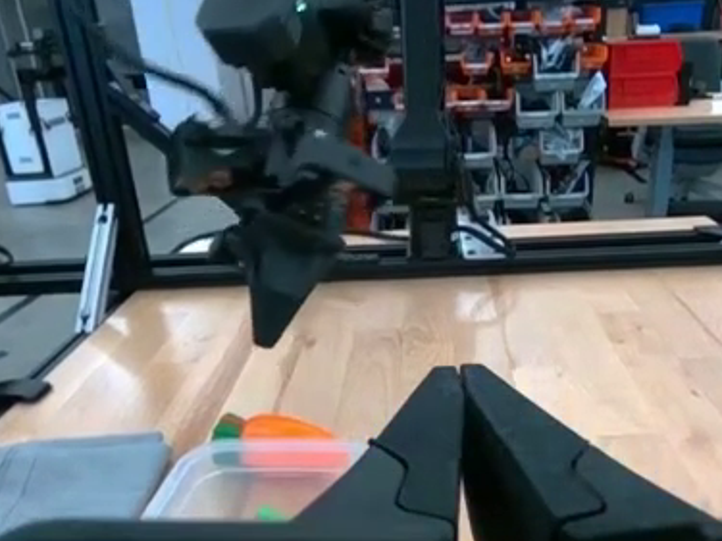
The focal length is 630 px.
Query: What is the range offset of the surface at (707, 178) behind the surface at (12, 262), in centimetres?
Result: About 260.4 centimeters.
Query: How much distance separates the camera from the surface at (509, 210), in centimetres?
Result: 223.0 centimeters from the camera.
Query: Give the depth of the surface at (620, 451) relative to the camera. Give it in centimetres.
Result: It's about 40.2 centimeters away.
Query: What's the straight distance from the surface at (707, 178) over to the surface at (509, 210), in centimetres?
Result: roughly 188.3 centimeters
Query: Estimate the distance that separates the surface at (339, 353) and the surface at (162, 0). Give it in centimetres.
Result: I'd say 511.4 centimeters.
Query: Okay, the surface at (526, 268) versus the surface at (339, 353): which one's closer to the camera?
Result: It looks like the surface at (339, 353) is nearer.
Query: How much distance lies between the surface at (620, 451) and the surface at (526, 268), point to point, in centimetres?
Result: 32.0 centimeters
